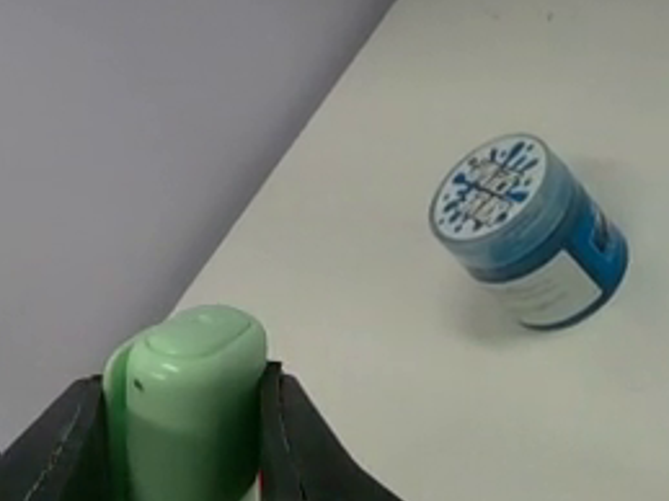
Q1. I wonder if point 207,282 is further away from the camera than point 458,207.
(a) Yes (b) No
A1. a

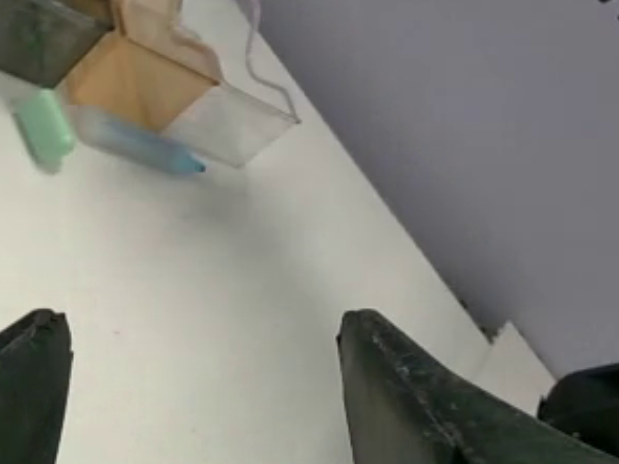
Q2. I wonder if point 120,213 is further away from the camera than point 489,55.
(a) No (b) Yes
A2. a

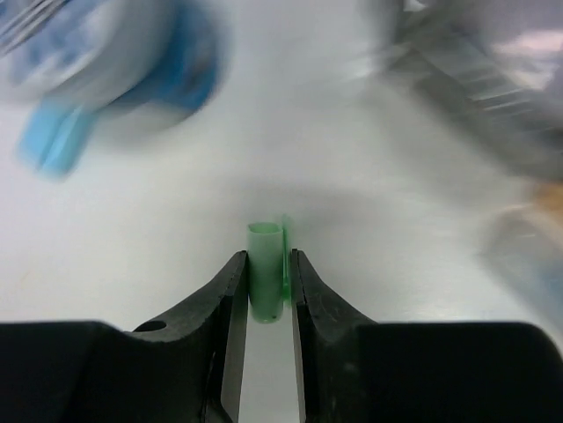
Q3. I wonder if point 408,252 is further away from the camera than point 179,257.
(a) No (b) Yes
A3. a

